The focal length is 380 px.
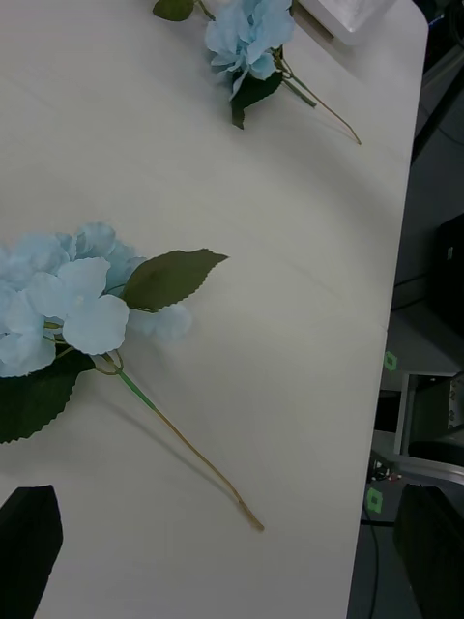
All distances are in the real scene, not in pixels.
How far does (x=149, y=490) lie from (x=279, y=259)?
0.934 feet

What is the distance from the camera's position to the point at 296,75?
1.911ft

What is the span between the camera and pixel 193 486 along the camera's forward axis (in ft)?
1.090

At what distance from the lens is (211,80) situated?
489 mm

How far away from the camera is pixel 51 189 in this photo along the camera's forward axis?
0.347m

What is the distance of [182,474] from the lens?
0.331 m

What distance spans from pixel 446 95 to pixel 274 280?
110.7cm

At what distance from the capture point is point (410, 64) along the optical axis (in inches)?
31.32

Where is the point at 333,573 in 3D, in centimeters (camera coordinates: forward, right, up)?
(37.3, 10.3, -26.2)

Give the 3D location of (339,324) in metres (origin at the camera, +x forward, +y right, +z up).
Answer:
(0.474, 0.137, -0.018)

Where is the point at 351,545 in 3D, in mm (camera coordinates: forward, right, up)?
(392, 127, -246)

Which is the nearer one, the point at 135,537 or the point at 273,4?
the point at 135,537

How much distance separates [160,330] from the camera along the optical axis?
0.358 m

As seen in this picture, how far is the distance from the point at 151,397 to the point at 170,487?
78mm

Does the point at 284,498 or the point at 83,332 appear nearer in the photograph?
the point at 83,332

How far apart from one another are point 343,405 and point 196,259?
0.882 ft

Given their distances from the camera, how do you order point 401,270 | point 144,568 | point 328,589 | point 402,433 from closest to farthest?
point 144,568 → point 328,589 → point 402,433 → point 401,270

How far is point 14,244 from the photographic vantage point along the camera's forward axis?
318 mm

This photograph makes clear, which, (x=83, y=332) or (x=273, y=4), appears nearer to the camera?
(x=83, y=332)

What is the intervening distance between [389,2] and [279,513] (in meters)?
0.749

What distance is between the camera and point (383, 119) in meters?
0.674

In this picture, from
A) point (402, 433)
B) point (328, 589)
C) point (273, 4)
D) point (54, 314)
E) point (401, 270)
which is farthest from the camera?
point (401, 270)

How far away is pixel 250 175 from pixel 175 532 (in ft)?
1.296
